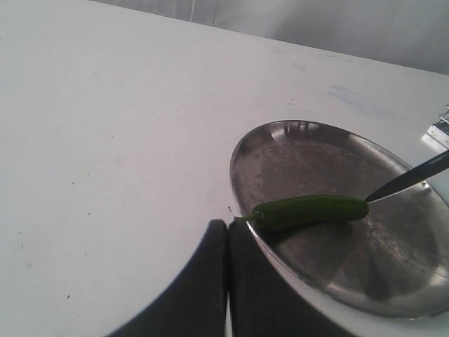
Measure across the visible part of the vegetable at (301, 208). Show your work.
Actual span ≈ 2.3 cm
Edges: (300, 197), (304, 223)
Span in the image = √((304 - 300)² + (223 - 197)²) = 26 px
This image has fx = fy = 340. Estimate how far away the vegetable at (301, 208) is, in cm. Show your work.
Depth = focal length × actual span / span in the image = 340 × 2.3 / 26 = 30.1 cm
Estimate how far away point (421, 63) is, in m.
0.848
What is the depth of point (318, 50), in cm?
77.2
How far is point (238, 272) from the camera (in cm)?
8.3
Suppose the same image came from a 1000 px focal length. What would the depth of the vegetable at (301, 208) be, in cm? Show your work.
Depth = focal length × actual span / span in the image = 1000 × 2.3 / 26 = 88.5 cm
